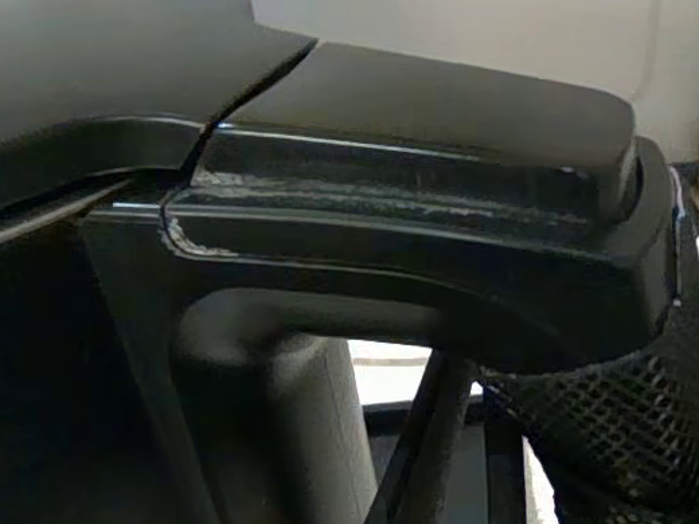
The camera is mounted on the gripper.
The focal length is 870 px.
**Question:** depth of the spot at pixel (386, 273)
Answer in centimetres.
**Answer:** 7.9

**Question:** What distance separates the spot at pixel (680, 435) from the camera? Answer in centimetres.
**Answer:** 8.2

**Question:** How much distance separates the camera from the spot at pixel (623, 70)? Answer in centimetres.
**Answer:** 43.8

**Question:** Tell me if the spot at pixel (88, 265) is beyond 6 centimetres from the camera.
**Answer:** yes

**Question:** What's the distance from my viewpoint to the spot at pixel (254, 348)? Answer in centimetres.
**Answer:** 9.4

